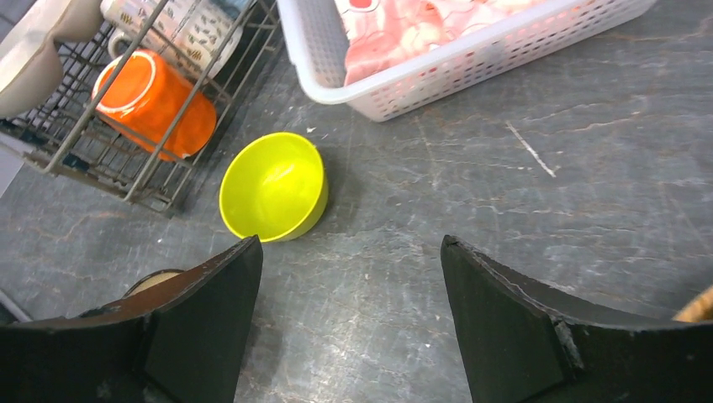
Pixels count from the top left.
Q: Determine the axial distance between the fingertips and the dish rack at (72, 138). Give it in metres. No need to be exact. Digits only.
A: 0.14
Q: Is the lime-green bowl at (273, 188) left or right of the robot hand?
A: left
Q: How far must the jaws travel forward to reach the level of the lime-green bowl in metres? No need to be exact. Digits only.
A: 0.18
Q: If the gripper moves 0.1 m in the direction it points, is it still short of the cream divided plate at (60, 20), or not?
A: yes
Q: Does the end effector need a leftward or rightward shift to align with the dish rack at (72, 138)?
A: left
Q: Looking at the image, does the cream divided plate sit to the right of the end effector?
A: no
